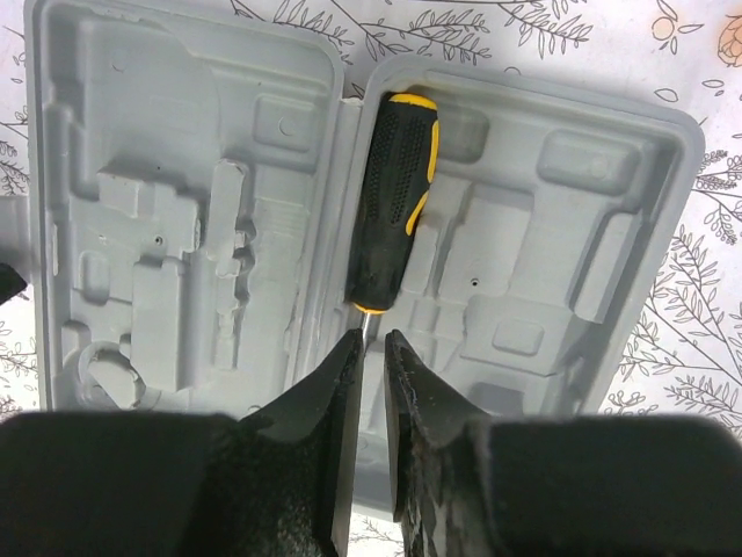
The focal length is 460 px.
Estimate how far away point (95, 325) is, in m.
0.22
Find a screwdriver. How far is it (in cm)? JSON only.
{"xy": [402, 153], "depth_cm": 16.2}
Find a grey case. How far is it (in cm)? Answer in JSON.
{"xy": [199, 144], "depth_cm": 19.4}
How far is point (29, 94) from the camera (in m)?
0.18
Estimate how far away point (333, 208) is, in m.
0.18
